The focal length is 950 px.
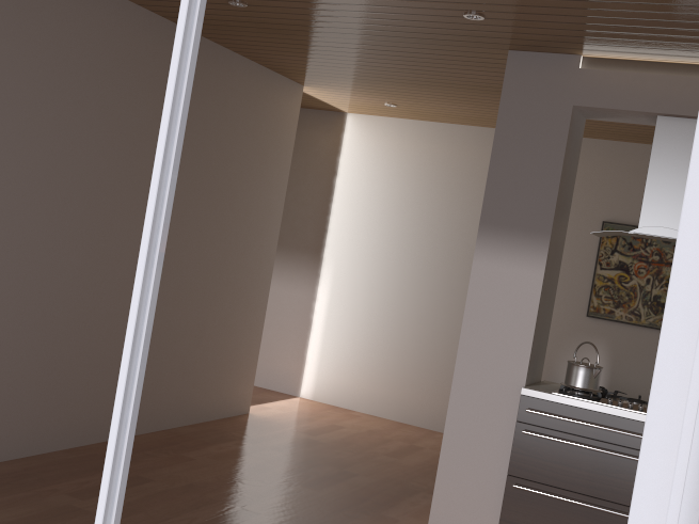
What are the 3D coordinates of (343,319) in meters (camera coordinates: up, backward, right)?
(-0.53, -8.75, -0.06)

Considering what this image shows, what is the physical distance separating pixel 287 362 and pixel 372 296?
1.07m

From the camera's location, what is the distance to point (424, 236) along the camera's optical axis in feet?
27.8

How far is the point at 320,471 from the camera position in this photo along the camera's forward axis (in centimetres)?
622

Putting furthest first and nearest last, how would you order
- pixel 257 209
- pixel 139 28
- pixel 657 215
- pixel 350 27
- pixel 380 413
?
pixel 380 413, pixel 257 209, pixel 139 28, pixel 350 27, pixel 657 215

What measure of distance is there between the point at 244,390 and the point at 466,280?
85.6 inches

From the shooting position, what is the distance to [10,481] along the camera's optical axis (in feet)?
16.0

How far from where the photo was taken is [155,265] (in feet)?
6.60

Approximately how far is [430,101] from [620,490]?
11.9 feet

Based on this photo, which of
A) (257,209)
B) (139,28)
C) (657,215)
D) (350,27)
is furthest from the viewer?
(257,209)

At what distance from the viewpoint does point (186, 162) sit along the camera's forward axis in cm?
634

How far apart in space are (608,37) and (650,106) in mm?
503

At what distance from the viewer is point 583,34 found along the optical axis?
463 centimetres

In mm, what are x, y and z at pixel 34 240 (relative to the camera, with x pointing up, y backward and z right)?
(117, -5152, -1724)

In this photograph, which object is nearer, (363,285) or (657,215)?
(657,215)

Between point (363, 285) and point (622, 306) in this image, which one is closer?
point (622, 306)

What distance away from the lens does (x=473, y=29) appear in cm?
488

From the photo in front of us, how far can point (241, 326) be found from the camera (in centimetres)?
738

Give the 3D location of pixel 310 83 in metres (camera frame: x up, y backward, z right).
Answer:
(1.42, -7.50, -0.31)

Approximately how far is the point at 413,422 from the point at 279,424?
147cm

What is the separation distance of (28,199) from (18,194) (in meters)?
0.08

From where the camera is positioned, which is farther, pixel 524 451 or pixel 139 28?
pixel 139 28

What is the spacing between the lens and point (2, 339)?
16.6 ft
